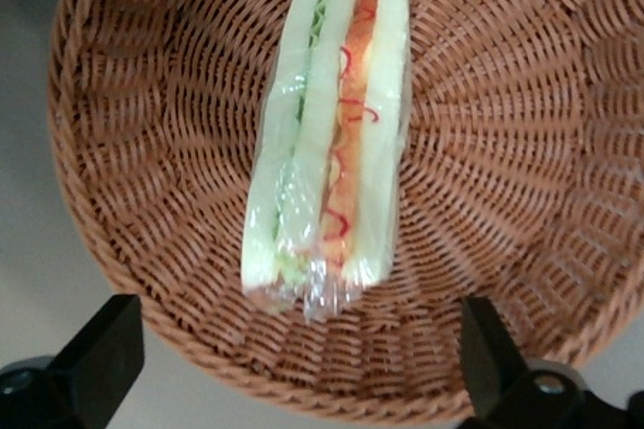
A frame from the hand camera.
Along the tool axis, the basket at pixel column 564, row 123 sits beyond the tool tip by 4 inches.
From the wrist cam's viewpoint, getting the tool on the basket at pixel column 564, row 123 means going up.
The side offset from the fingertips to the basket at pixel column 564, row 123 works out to 5 inches to the right.
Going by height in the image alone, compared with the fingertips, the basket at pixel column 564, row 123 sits higher.
